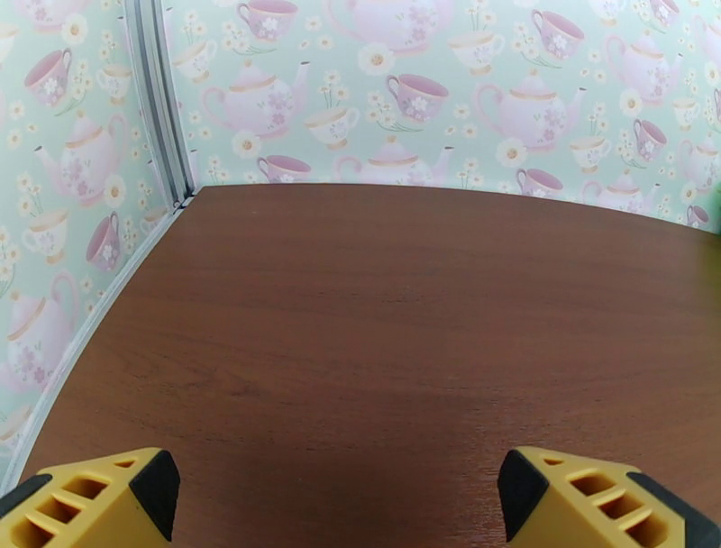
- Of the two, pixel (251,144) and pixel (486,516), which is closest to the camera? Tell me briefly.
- Pixel (486,516) is closer.
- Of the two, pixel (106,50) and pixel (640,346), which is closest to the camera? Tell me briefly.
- Pixel (640,346) is closer.
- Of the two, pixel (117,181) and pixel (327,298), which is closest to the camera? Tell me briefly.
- Pixel (327,298) is closer.
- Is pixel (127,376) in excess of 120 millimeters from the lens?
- Yes.
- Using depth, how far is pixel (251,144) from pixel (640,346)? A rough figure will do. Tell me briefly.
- approx 461 millimeters
